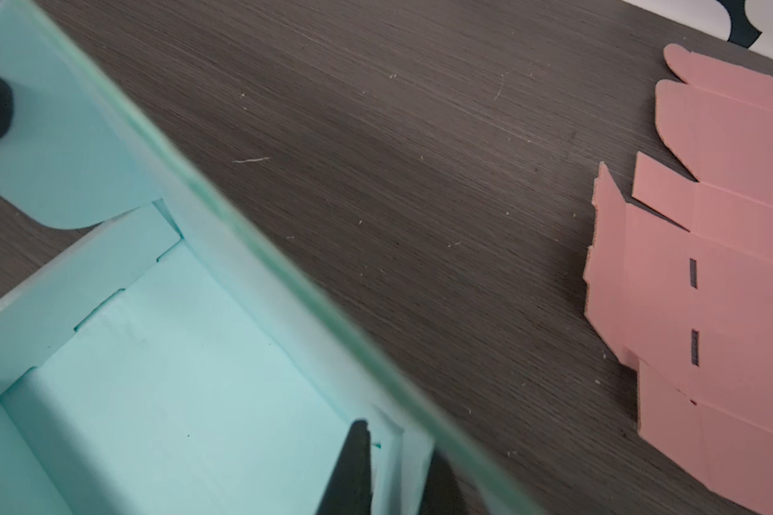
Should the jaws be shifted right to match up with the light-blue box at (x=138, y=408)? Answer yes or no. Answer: no
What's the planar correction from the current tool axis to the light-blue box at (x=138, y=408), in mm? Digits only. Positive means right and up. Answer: [-115, -74]
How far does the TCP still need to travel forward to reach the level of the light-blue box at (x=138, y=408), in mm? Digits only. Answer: 68
